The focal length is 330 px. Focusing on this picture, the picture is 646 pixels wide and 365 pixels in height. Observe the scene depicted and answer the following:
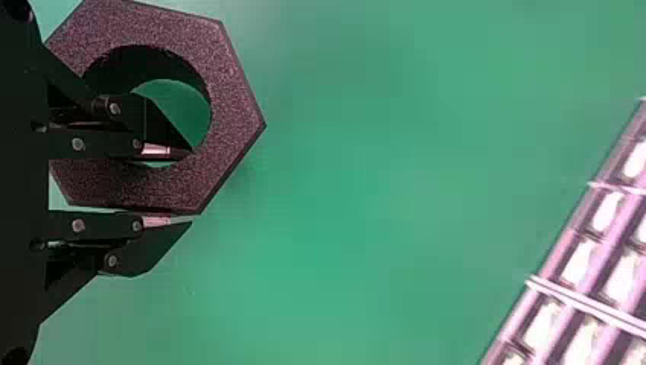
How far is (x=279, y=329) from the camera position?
27.7 centimetres

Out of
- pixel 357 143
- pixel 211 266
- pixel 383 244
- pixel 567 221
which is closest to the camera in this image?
pixel 211 266

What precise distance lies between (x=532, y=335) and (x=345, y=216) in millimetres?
300

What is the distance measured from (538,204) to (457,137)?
0.178m

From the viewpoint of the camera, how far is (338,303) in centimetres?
30.1

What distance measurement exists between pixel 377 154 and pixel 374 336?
7.22 inches

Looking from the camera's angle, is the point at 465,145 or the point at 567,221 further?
the point at 567,221

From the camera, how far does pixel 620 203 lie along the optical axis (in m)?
0.416

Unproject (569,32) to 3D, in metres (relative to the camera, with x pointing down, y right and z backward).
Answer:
(-0.179, 0.286, -0.380)

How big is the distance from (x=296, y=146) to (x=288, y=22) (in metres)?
0.090

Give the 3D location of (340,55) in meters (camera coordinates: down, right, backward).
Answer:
(-0.102, 0.012, -0.257)

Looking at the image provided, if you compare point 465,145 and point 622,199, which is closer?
point 465,145

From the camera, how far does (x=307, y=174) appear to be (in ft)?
0.862

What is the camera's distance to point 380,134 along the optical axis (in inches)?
11.33

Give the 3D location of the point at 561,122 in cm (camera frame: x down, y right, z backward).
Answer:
(-7.9, 29.5, -40.6)

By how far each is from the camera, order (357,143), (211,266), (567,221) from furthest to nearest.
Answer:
(567,221)
(357,143)
(211,266)

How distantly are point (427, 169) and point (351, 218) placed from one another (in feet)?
0.306

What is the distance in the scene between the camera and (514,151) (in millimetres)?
375

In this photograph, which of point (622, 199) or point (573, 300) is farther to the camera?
point (622, 199)

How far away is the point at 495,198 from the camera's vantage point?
376 mm

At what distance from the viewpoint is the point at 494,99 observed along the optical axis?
345 millimetres

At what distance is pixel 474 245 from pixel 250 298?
0.257m

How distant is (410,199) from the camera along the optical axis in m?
0.318
